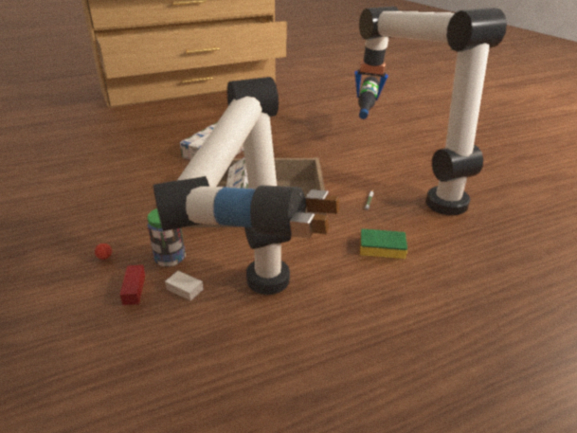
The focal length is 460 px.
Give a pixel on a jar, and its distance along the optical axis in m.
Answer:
(165,242), 1.043 m

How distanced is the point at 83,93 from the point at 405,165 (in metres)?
1.510

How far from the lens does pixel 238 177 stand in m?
1.283

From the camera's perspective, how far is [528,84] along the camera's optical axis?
2.268 m

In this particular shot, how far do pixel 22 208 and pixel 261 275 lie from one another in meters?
0.770

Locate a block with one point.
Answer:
[133,285]

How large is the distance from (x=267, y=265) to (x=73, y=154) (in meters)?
0.977

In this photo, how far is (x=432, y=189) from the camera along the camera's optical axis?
4.411 ft

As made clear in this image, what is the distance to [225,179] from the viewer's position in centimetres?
143.3

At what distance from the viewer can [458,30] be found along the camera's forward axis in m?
1.104

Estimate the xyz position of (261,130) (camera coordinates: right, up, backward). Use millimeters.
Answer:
(-53, 164, -883)

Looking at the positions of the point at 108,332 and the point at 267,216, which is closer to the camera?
the point at 267,216

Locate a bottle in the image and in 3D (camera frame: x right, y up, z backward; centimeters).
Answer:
(368, 96), at (27.2, 41.1, -159.7)

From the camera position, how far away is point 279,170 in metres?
1.422

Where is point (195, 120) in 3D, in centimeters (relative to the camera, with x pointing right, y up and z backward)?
(-37.4, 38.5, -185.5)

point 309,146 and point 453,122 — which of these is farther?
point 309,146

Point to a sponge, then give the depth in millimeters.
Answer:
[383,243], 1122 millimeters

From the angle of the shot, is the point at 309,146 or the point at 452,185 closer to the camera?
the point at 452,185

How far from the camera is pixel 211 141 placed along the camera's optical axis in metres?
0.773

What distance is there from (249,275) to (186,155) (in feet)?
2.281

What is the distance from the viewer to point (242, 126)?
81.5 centimetres
